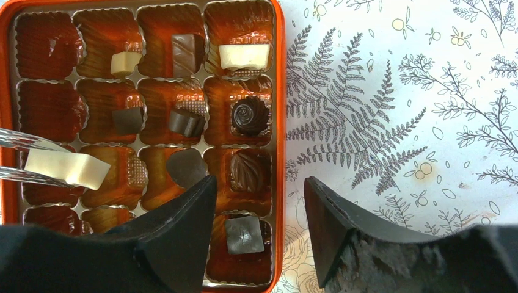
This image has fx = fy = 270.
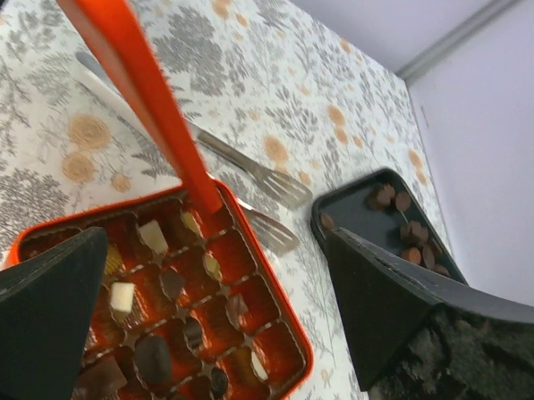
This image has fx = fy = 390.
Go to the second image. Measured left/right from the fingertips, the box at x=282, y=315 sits 5.5 centimetres right.
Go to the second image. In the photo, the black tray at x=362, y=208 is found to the right of the gripper.
